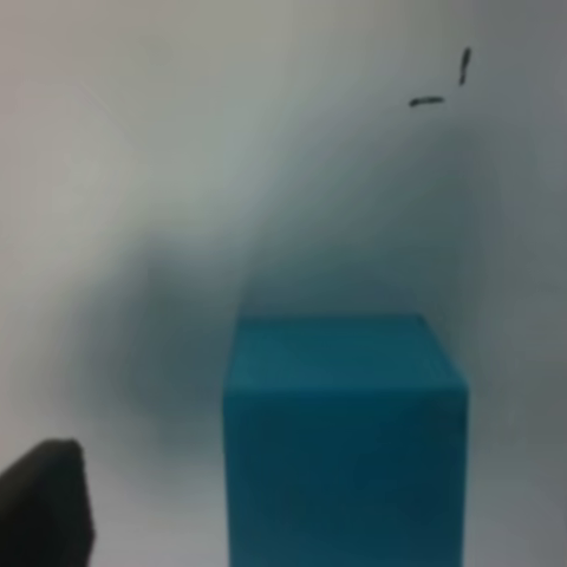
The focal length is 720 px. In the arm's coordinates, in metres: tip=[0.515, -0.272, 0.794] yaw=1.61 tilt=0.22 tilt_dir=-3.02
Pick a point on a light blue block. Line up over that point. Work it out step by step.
Light blue block: pixel (344, 408)
Spot straight below the gripper: (316, 463)
Error right in the picture ≈ 0.004 m
Error up in the picture ≈ 0.010 m
Picture right, in the arm's axes = (cos(yaw), sin(yaw)) = (cos(1.61), sin(1.61)) = (-0.039, 0.999)
Picture up, in the arm's axes = (-sin(yaw), cos(yaw)) = (-0.999, -0.039)
Move = error right × picture right + error up × picture up = 0.004 × (-0.039, 0.999) + 0.010 × (-0.999, -0.039) = (-0.010, 0.004) m
Target = tip + move = (0.515, -0.272) + (-0.010, 0.004) = (0.505, -0.268) m
Distance to move = √((-0.010)² + 0.004²) = 0.011 m
Lined up already (within 0.02 m)? 0.011 < 0.02, so yes
